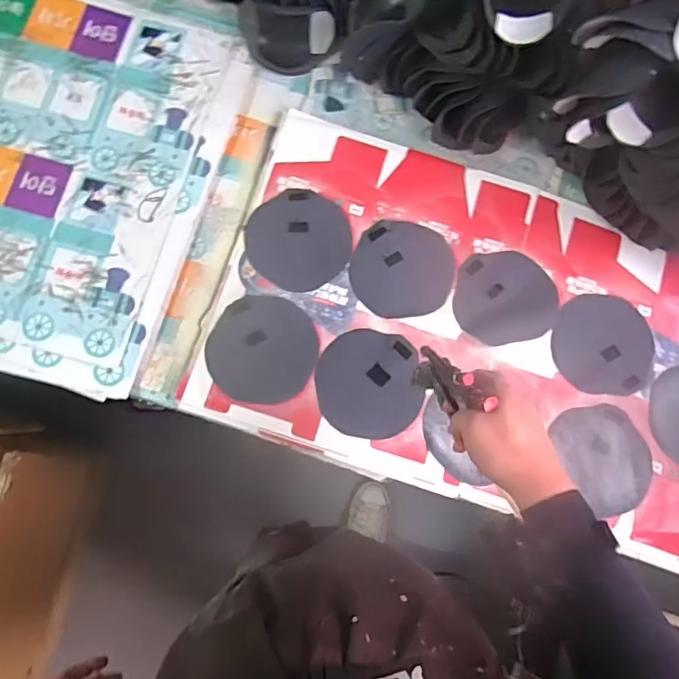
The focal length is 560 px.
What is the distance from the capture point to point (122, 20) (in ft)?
2.874

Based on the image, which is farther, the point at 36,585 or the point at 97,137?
the point at 36,585

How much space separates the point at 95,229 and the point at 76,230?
26 millimetres

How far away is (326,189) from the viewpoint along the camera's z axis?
32.30 inches

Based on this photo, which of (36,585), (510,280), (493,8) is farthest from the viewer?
(36,585)

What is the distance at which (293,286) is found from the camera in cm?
79.0

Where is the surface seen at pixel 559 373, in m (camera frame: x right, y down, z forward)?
(0.316, 0.049, 0.798)

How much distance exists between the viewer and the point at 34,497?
37.24 inches

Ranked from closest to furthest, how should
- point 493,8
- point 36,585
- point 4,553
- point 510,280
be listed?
point 493,8 < point 510,280 < point 4,553 < point 36,585

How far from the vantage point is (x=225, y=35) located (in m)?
0.879

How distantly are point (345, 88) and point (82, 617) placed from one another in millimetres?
1519

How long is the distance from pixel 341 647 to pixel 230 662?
8.8 centimetres

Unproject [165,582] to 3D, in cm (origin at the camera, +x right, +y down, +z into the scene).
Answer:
(-52.2, 72.9, 166.6)

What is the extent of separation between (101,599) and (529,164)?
156.8cm

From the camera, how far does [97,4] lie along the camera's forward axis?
880 mm

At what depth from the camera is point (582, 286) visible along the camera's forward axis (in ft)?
2.708

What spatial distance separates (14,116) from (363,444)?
0.705m

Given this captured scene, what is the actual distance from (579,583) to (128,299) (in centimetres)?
63.6

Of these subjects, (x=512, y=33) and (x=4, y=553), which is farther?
(x=4, y=553)

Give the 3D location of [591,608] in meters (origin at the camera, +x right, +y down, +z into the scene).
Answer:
(0.194, 0.207, 0.426)

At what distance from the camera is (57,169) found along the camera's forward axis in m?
0.815

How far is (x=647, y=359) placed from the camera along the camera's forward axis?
80.5 centimetres
